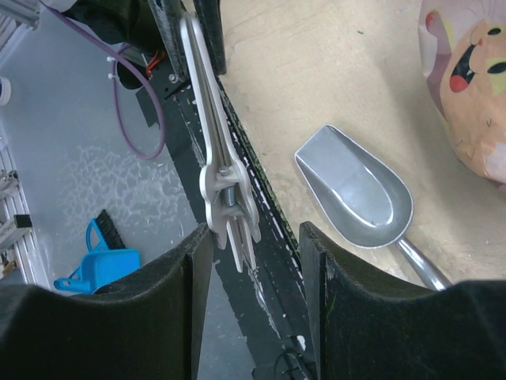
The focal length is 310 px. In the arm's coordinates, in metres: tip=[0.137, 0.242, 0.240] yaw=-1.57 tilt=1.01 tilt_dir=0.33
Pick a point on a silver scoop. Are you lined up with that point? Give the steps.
Silver scoop: pixel (366, 201)
Where the gripper would land if lowered vertically: (348, 214)
Gap right in the picture ≈ 0.018 m
Gap up in the picture ≈ 0.014 m
Picture right, in the arm's axes = (cos(yaw), sin(yaw)) = (cos(-1.57), sin(-1.57)) = (0.001, -1.000)
Picture up, in the arm's axes = (-sin(yaw), cos(yaw)) = (1.000, 0.001)
Move = gap right × picture right + gap up × picture up = 0.018 × (0.001, -1.000) + 0.014 × (1.000, 0.001) = (0.014, -0.018) m
Target = tip + move = (0.137, 0.242) + (0.014, -0.018) = (0.151, 0.224) m
Distance to move = √(0.014² + (-0.018)²) = 0.023 m
Lined up (within 0.02 m)? 0.023 ≥ 0.02, so no
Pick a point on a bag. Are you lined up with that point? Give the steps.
Bag: pixel (461, 32)
Where the gripper would land if lowered vertically: (348, 214)
Gap right in the picture ≈ 0.102 m
Gap up in the picture ≈ 0.136 m
Picture right, in the arm's axes = (cos(yaw), sin(yaw)) = (cos(-1.57), sin(-1.57)) = (0.001, -1.000)
Picture up, in the arm's axes = (-sin(yaw), cos(yaw)) = (1.000, 0.001)
Move = gap right × picture right + gap up × picture up = 0.102 × (0.001, -1.000) + 0.136 × (1.000, 0.001) = (0.136, -0.102) m
Target = tip + move = (0.137, 0.242) + (0.136, -0.102) = (0.273, 0.140) m
Distance to move = √(0.136² + (-0.102)²) = 0.170 m
Lined up (within 0.02 m)? 0.170 ≥ 0.02, so no
